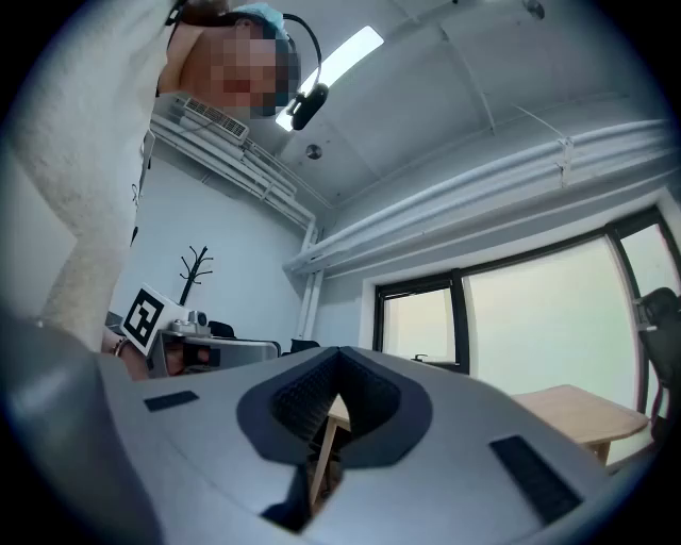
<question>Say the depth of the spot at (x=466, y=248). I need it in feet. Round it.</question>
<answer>4</answer>
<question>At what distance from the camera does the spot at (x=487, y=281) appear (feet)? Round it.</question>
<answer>4</answer>
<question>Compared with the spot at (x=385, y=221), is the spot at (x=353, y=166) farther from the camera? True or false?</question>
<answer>true</answer>
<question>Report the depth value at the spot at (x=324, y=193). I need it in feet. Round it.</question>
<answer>8</answer>
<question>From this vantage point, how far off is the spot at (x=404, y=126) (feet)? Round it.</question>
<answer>5</answer>
